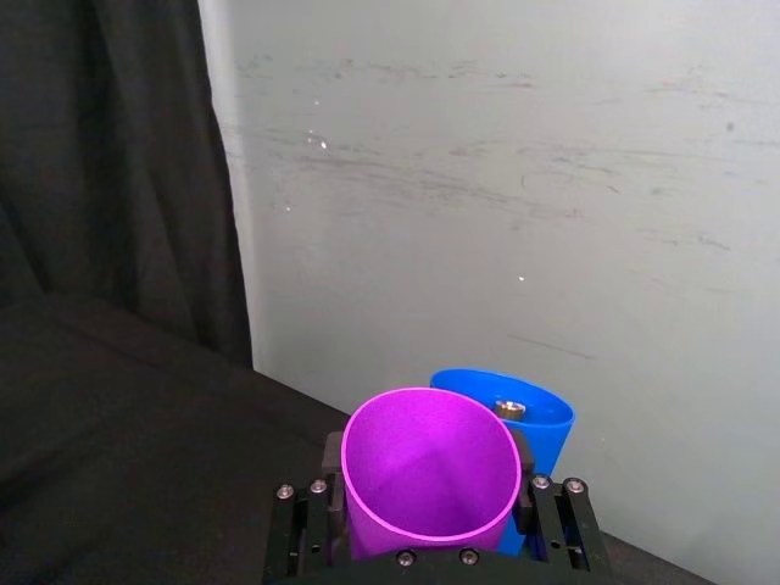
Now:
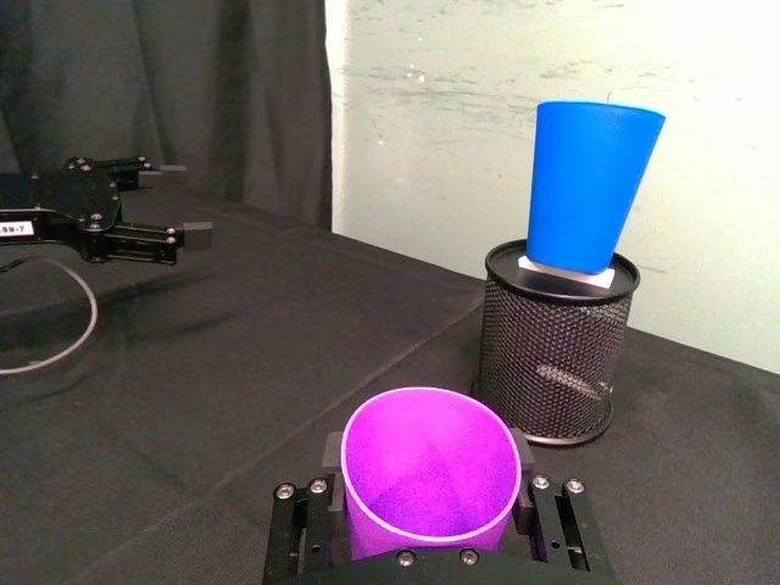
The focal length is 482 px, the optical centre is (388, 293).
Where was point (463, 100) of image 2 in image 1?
[370, 171]
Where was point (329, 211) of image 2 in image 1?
[241, 283]
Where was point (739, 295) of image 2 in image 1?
[667, 385]
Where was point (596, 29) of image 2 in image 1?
[503, 108]
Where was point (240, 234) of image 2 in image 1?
[116, 375]
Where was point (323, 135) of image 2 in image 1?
[222, 205]
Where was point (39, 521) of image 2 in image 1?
out of view
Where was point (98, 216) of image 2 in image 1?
out of view
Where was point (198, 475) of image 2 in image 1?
out of view
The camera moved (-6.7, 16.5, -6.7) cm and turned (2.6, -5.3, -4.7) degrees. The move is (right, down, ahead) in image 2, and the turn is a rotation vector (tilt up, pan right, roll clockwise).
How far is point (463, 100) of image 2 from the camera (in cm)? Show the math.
In image 1: (370, 171)
Lens distortion: small
With the camera's turn undone = (370, 171) rotated by (-2.6, 5.3, 4.7) degrees = (424, 195)
Parallax in y = 195 - 100 = 95 px
Pixels from centre = 195 - 293 = -98 px
Depth = (focal length * move down - pixels from centre * move ahead) / parallax = (482 * 16.5 - (-98) * (-6.7)) / 95 = (7953 - 656.6) / 95 = 7296.4 / 95 = 76.8 cm
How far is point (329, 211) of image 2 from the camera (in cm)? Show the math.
In image 1: (241, 283)
Lens distortion: small
With the camera's turn undone = (241, 283) rotated by (-2.6, 5.3, 4.7) degrees = (289, 295)
Parallax in y = 295 - 211 = 84 px
Pixels from centre = 295 - 293 = 2 px
Depth = (focal length * move down - pixels from centre * move ahead) / parallax = (482 * 16.5 - 2 * (-6.7)) / 84 = (7953 - (-13.4)) / 84 = 7966.4 / 84 = 94.8 cm
